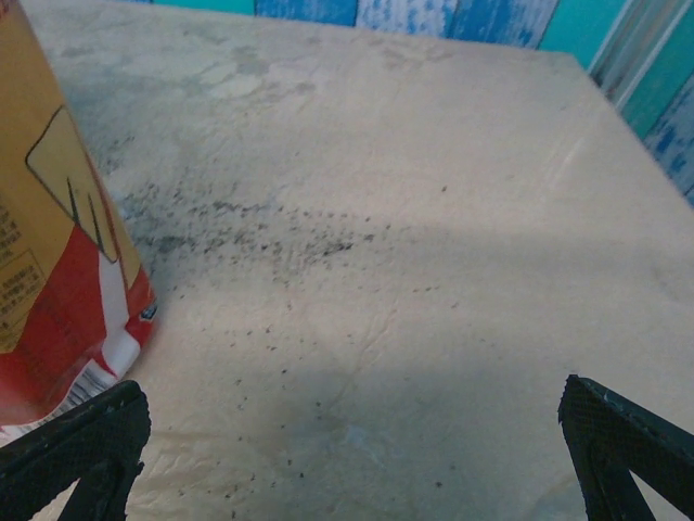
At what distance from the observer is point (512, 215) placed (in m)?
0.26

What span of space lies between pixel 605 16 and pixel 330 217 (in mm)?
384

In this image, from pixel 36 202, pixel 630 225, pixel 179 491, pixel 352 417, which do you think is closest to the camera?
pixel 36 202

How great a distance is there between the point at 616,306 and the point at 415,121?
0.18 meters

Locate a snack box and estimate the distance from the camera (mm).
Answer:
(54, 240), 107 mm

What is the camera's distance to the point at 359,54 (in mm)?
364

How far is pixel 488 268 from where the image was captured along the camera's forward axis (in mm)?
224

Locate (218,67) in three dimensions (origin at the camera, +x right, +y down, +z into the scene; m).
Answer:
(-0.098, -0.144, 0.320)

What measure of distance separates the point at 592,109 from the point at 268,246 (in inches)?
12.24

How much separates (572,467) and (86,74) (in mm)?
365

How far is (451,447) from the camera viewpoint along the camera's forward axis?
0.16 meters

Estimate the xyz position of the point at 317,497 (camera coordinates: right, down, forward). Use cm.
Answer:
(-1.0, 8.3, 14.6)

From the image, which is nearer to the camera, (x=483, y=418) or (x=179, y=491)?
(x=179, y=491)

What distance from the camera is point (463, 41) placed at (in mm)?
411

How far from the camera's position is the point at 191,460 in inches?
5.83

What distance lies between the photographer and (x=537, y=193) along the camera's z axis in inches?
10.68

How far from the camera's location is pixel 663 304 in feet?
0.73

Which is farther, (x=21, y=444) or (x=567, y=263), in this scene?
(x=567, y=263)
